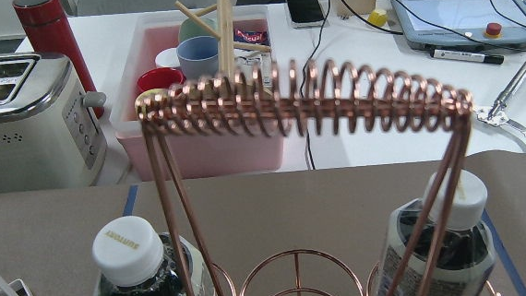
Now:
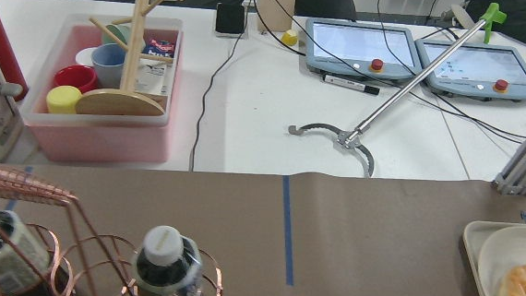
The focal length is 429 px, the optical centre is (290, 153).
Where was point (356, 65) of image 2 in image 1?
[468, 34]
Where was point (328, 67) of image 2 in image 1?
[436, 40]
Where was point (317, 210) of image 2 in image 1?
[514, 197]
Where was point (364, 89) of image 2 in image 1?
[484, 60]
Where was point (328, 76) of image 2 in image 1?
[437, 51]
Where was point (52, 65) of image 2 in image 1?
[132, 72]
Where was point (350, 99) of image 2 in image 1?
[471, 72]
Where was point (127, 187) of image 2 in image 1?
[259, 196]
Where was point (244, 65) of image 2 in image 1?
[335, 53]
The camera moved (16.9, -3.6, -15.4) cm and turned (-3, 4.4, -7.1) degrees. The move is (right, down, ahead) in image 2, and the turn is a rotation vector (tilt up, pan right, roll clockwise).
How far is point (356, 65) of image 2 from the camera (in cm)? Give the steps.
Same point in image 1: (468, 34)
Lens distortion: small
With the camera's turn undone = (468, 34) rotated by (3, -4.4, 7.1) degrees = (447, 34)
Disparity in x = 447 − 356 = 91 px
Pixels from centre = 447 − 290 = 157 px
Depth = (focal length × move right − pixels from centre × move ahead) / disparity = (429 × 16.9 − 157 × (-15.4)) / 91 = (7250.1 − (-2417.8)) / 91 = 9667.9 / 91 = 106.2 cm
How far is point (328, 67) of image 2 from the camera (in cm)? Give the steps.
Same point in image 1: (436, 40)
Lens distortion: small
With the camera's turn undone = (436, 40) rotated by (3, -4.4, 7.1) degrees = (416, 36)
Disparity in x = 416 − 328 = 88 px
Pixels from centre = 416 − 290 = 126 px
Depth = (focal length × move right − pixels from centre × move ahead) / disparity = (429 × 16.9 − 126 × (-15.4)) / 88 = (7250.1 − (-1940.4)) / 88 = 9190.5 / 88 = 104.4 cm
